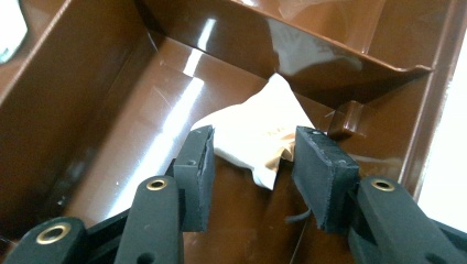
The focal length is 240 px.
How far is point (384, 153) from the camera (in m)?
0.083
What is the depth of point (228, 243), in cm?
11.8
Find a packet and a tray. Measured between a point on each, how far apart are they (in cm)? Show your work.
Packet: pixel (259, 136), depth ≈ 10.2 cm
Tray: pixel (83, 110), depth ≈ 11.3 cm
Difference across the image ≈ 8.4 cm
Depth difference = 11.3 − 10.2 = 1.1 cm
Straight-line distance = √(difference across the image² + depth difference²) = √(8.4² + 1.1²) = 8.5 cm
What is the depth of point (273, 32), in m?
0.093
